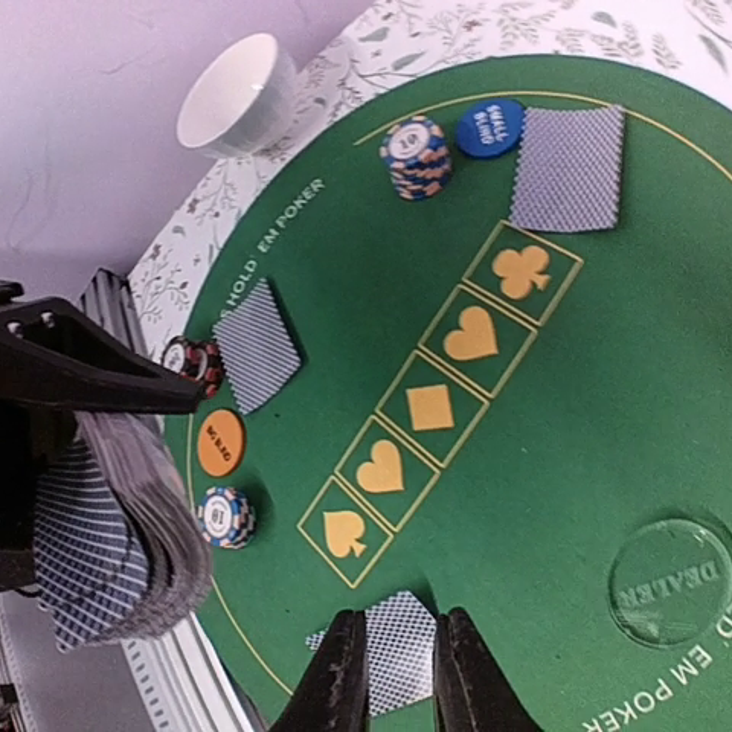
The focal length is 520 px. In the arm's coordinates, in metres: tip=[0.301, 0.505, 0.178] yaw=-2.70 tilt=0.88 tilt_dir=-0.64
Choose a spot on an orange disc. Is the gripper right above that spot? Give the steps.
Orange disc: pixel (220, 443)
Going straight down, the gripper lands at: (569, 557)
Gap right in the picture ≈ -0.236 m
Gap up in the picture ≈ 0.078 m
Picture right, in the arm's axes = (cos(yaw), sin(yaw)) = (cos(-2.70), sin(-2.70)) = (-0.904, -0.427)
Picture up, in the arm's axes = (-sin(yaw), cos(yaw)) = (0.427, -0.904)
Move = gap right * picture right + gap up * picture up = -0.236 * (-0.904, -0.427) + 0.078 * (0.427, -0.904) = (0.247, 0.030) m
Goal = tip + move = (0.301, 0.505) + (0.247, 0.030) = (0.548, 0.535) m
Length of the move = sqrt(0.247^2 + 0.030^2) = 0.249 m
Lined up (within 0.02 m)? 0.249 >= 0.02, so no
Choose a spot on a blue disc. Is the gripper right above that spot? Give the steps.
Blue disc: pixel (490, 125)
Going straight down, the gripper lands at: (569, 557)
Gap right in the picture ≈ -0.014 m
Gap up in the picture ≈ 0.256 m
Picture right, in the arm's axes = (cos(yaw), sin(yaw)) = (cos(-2.70), sin(-2.70)) = (-0.904, -0.427)
Picture up, in the arm's axes = (-sin(yaw), cos(yaw)) = (0.427, -0.904)
Move = gap right * picture right + gap up * picture up = -0.014 * (-0.904, -0.427) + 0.256 * (0.427, -0.904) = (0.122, -0.225) m
Goal = tip + move = (0.301, 0.505) + (0.122, -0.225) = (0.423, 0.280) m
Length of the move = sqrt(0.122^2 + (-0.225)^2) = 0.256 m
Lined up (within 0.02 m)? 0.256 >= 0.02, so no
